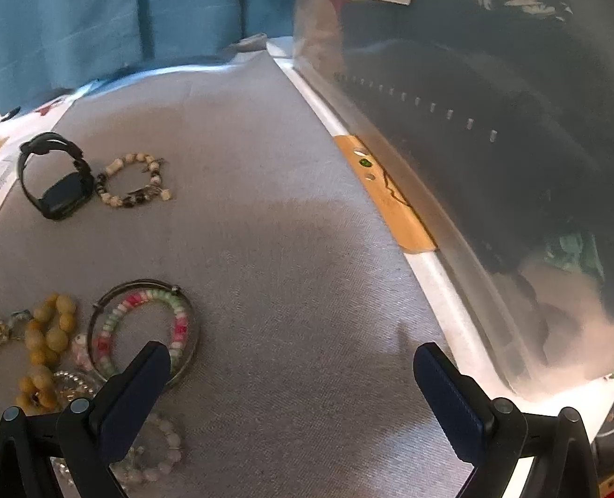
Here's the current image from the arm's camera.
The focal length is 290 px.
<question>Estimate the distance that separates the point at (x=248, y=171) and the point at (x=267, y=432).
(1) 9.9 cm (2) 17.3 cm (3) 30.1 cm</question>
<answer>2</answer>
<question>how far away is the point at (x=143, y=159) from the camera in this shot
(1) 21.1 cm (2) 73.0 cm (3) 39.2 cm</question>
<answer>1</answer>
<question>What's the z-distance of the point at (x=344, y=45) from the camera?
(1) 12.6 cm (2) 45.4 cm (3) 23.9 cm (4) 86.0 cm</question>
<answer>3</answer>
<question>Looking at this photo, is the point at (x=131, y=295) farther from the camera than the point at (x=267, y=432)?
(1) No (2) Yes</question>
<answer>2</answer>
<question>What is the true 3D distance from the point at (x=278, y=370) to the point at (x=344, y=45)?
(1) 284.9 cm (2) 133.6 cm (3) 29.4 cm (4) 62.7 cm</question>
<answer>3</answer>
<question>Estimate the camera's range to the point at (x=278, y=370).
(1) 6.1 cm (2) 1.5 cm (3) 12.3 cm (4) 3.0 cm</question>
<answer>3</answer>
